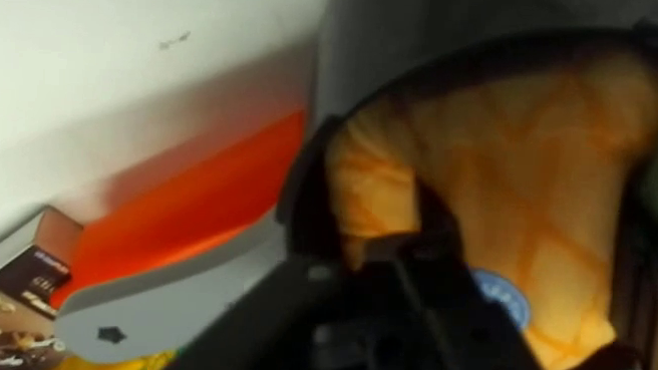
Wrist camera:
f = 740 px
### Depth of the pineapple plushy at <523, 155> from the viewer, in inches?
It's 5.6 inches away.

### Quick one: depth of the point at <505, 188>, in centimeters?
The point at <505, 188> sits about 14.2 centimeters away.

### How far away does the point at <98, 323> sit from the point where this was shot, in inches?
Around 7.8 inches.

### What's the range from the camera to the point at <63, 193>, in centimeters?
It's roughly 26.3 centimeters from the lens.

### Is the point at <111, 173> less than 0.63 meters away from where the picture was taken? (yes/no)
Yes

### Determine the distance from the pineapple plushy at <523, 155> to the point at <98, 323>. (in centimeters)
~11.9 centimeters

